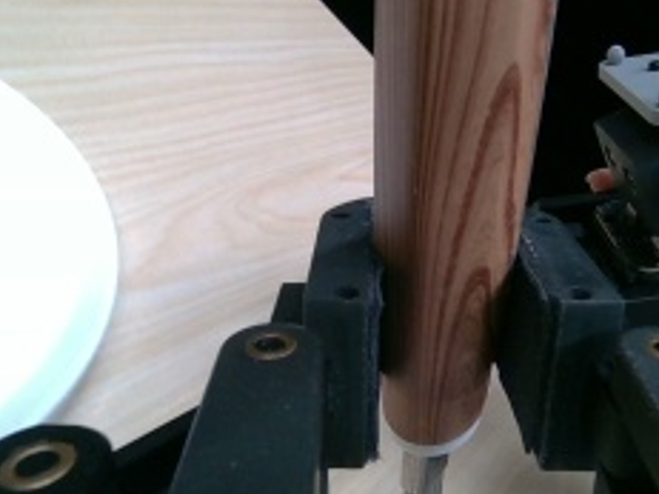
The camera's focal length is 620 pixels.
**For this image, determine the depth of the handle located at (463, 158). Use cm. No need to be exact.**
approximately 8 centimetres

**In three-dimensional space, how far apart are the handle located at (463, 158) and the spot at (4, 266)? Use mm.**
approximately 197 millimetres

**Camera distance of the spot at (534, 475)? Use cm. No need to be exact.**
approximately 30 centimetres

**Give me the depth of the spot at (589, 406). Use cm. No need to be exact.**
approximately 8 centimetres

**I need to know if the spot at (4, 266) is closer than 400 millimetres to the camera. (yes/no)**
yes

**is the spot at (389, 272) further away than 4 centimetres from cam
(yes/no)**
yes

